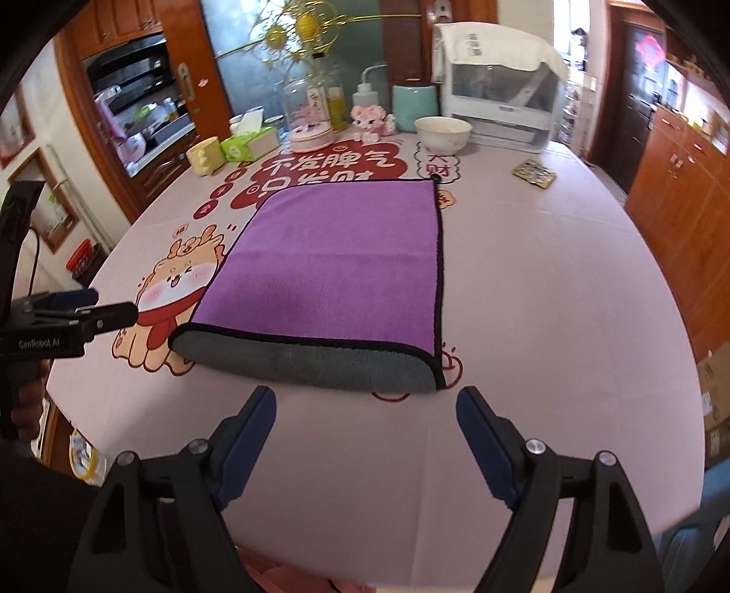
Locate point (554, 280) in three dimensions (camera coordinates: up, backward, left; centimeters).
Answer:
(4.0, -28.0, -22.7)

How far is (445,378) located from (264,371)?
164 mm

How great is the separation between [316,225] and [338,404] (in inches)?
9.85

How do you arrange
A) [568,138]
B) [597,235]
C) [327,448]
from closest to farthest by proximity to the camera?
1. [327,448]
2. [597,235]
3. [568,138]

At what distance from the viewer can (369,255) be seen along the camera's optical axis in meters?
0.325

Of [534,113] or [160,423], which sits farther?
[534,113]

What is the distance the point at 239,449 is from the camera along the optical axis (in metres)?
0.073

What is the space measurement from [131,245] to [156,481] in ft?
2.196

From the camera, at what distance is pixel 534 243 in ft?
1.039

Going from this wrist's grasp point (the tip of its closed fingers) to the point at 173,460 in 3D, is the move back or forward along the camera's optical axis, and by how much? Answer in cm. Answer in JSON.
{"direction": "back", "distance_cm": 7.0}

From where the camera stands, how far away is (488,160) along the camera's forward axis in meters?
0.462

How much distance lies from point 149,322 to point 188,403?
16.6 centimetres

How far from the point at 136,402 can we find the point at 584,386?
0.505 m

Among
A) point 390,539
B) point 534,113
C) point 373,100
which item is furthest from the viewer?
point 373,100

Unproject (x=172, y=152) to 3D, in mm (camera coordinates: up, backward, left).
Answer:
(1005, -1200, 1205)

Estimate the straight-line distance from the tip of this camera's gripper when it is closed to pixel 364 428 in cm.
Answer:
10.7

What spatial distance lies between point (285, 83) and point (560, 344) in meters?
0.907

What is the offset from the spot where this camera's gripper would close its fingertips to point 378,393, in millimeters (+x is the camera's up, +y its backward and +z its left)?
(-32, -105, -9)

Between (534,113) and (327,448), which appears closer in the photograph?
(327,448)

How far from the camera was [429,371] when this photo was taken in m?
0.220

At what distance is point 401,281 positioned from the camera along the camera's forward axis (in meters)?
0.297

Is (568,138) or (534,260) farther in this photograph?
(568,138)

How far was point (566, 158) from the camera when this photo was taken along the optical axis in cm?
47.8

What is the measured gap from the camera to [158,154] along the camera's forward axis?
109.9 cm

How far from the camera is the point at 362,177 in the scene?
1.469 ft

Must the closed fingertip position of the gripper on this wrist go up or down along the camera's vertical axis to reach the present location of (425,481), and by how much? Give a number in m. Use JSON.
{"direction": "down", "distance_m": 0.095}

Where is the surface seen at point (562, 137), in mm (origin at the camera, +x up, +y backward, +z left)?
(1899, -1977, -2111)
